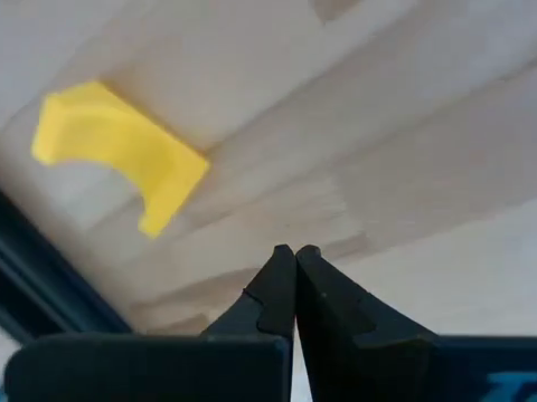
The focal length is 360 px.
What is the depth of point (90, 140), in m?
0.15
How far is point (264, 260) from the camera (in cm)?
17.3
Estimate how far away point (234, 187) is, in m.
0.16
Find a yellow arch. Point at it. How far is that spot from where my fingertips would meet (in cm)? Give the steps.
Where the fingertips would meet: at (290, 267), depth ~ 11.0 cm
Yellow arch: at (118, 153), depth ~ 15.7 cm
Forward = object depth - fingertip depth = 15.7 - 11.0 = 4.7 cm
Right of the fingertips ~ -7.1 cm
Down from the fingertips ~ -4.1 cm
Distance = sqrt(forward**2 + right**2 + down**2) = sqrt(4.7**2 + (-7.1)**2 + (-4.1)**2) = 9.5 cm
